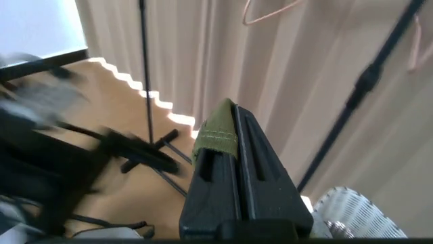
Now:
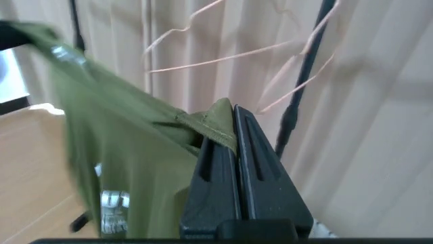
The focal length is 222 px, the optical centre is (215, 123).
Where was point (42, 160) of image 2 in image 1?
[99, 107]
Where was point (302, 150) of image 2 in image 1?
[366, 121]
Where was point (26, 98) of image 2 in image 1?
[84, 51]
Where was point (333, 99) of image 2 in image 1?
[423, 61]
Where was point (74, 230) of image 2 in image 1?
[122, 171]
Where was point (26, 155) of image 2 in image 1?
[85, 102]
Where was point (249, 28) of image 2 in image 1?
out of view
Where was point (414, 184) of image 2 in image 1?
out of view
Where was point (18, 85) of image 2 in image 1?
[79, 37]
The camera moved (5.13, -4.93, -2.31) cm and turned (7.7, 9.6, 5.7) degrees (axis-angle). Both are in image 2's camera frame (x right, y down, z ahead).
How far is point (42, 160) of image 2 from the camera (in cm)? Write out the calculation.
Match in image 1: (99, 107)
Lens distortion: small
With the camera's turn undone = (99, 107) rotated by (-7.7, -9.6, -5.7) degrees = (47, 152)
Disparity in y = 152 - 160 = -8 px, too small to triangulate
Depth by eye ≈ 129.1 cm
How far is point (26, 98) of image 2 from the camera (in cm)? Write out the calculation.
Match in image 1: (84, 51)
Lens distortion: too large to triangulate
Depth by eye ≈ 166.4 cm
